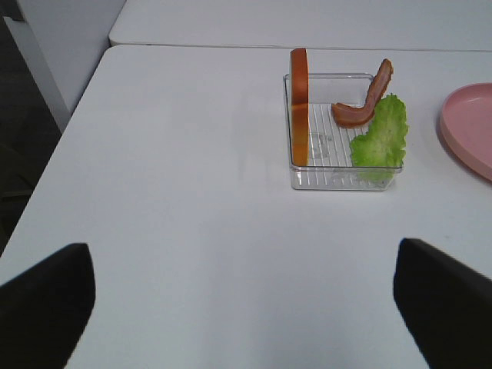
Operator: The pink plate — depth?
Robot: Approximately 565 mm
